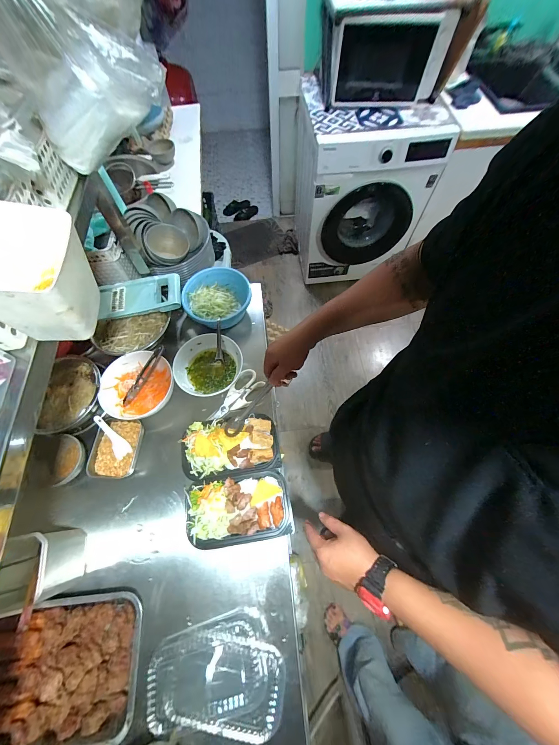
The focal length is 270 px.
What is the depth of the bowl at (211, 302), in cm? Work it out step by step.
Edge pixels: (181, 297), (251, 297)
Actual span across the line of sight ~ 20.5 cm
Apparent span = 251 - 181 = 70 px
Depth = focal length * actual span / apparent span = 270 * 20.5 / 70 = 79.1 cm
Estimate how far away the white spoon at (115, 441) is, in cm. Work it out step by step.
Edge pixels: (97, 415), (122, 459)
Actual span across the line of sight ~ 12.0 cm
Apparent span = sqrt((122 - 97)**2 + (459 - 415)**2) = 51 px
Depth = focal length * actual span / apparent span = 270 * 12.0 / 51 = 63.5 cm
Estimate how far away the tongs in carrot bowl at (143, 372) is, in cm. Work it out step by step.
Edge pixels: (162, 346), (124, 405)
Actual span across the line of sight ~ 18.0 cm
Apparent span = sqrt((162 - 124)**2 + (405 - 346)**2) = 70 px
Depth = focal length * actual span / apparent span = 270 * 18.0 / 70 = 69.4 cm
